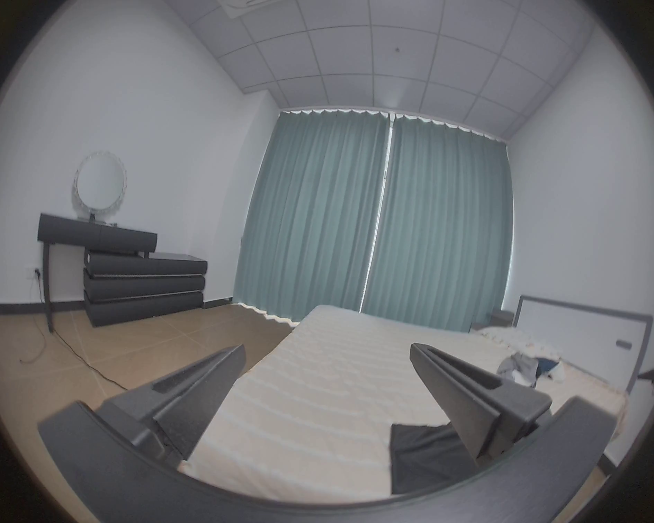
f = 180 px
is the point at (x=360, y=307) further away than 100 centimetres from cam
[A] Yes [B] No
[A]
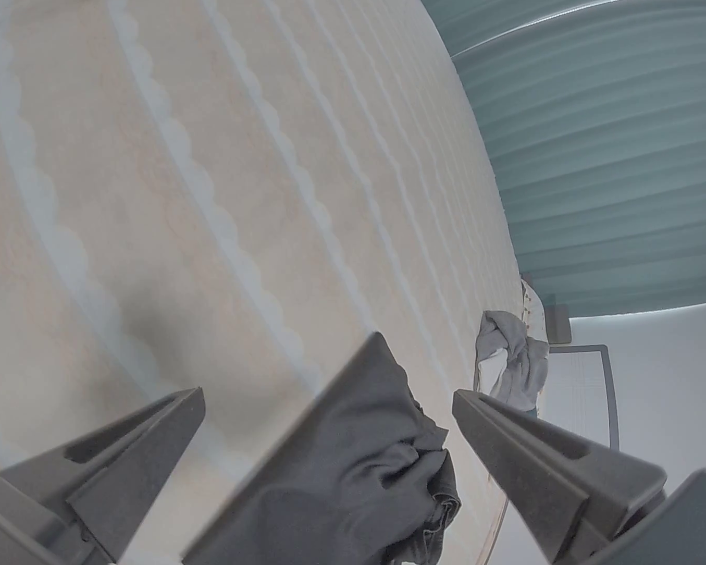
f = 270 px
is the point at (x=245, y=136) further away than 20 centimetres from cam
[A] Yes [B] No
[B]
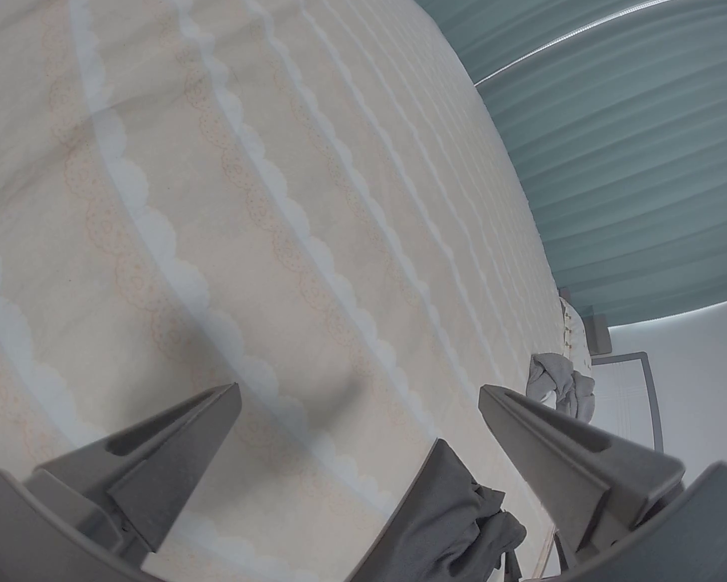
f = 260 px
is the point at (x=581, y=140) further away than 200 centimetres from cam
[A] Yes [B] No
[B]
